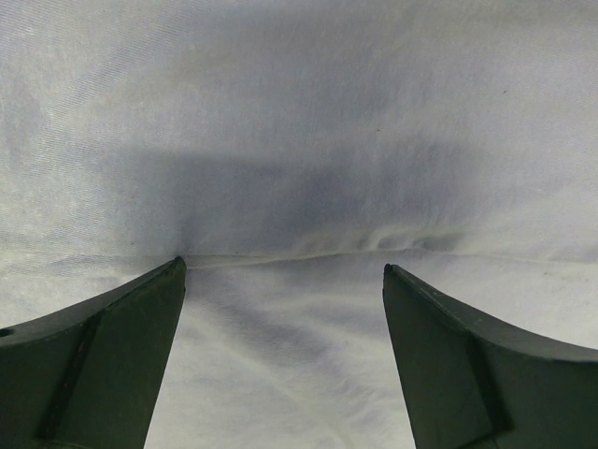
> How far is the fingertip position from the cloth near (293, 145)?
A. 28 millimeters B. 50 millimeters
B.
